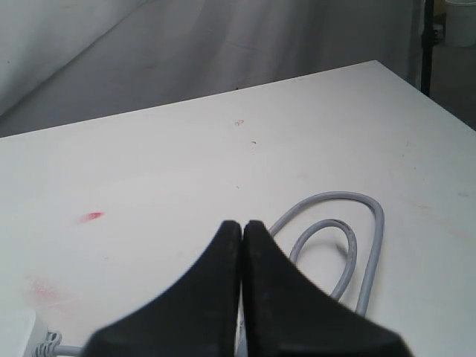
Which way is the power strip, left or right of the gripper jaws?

Left

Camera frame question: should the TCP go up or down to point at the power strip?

Down

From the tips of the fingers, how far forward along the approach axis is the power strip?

About 0.126 meters

